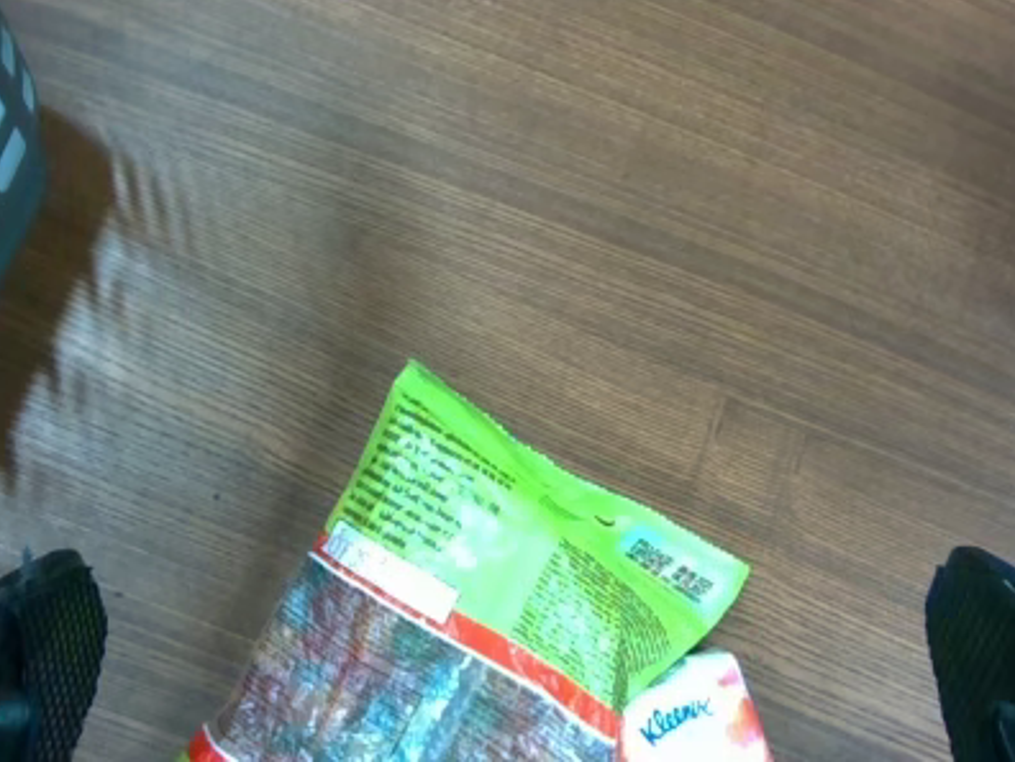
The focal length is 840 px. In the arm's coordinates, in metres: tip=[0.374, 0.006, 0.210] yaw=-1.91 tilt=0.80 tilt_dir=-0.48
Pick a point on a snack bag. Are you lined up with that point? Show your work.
Snack bag: at (503, 596)
Where the gripper would land if it went straight down: (430, 592)
Gap right in the image ≈ 0.024 m
Gap up in the image ≈ -0.001 m
Image right, in the arm's axes = (cos(yaw), sin(yaw)) = (cos(-1.91), sin(-1.91)) = (-0.333, -0.943)
Image up, in the arm's axes = (-sin(yaw), cos(yaw)) = (0.943, -0.333)
Move = gap right × image right + gap up × image up = 0.024 × (-0.333, -0.943) + (-0.001) × (0.943, -0.333) = (-0.009, -0.022) m
Goal = tip + move = (0.374, 0.006) + (-0.009, -0.022) = (0.365, -0.016) m
Distance to move = √((-0.009)² + (-0.022)²) = 0.024 m
Lined up (within 0.02 m)? 0.024 ≥ 0.02, so no
